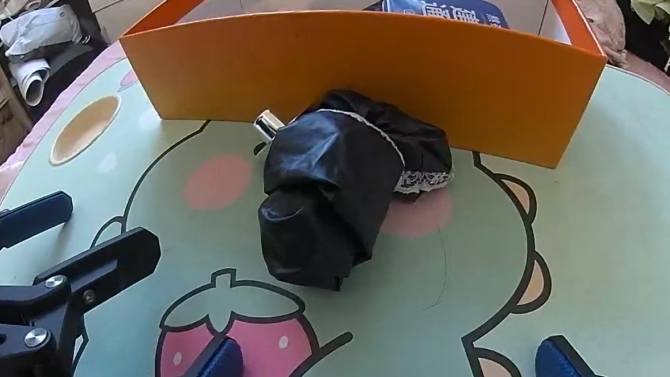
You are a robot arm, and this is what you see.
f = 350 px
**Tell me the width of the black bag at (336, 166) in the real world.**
It's about 4.5 cm across.

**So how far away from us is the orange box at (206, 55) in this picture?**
Its depth is about 13.8 cm.

